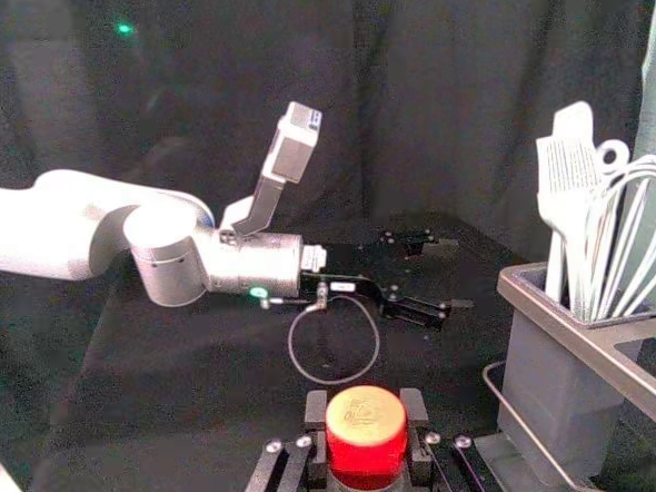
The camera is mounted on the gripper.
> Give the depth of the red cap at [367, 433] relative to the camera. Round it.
From the viewpoint of this photo, the red cap at [367, 433] is 13 cm away.
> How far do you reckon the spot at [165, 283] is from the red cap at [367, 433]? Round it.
The real-world distance between the spot at [165, 283] and the red cap at [367, 433] is approximately 28 cm.
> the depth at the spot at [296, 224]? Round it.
The spot at [296, 224] is at a depth of 83 cm.
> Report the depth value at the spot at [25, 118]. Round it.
Seen from the camera, the spot at [25, 118] lies at a depth of 68 cm.
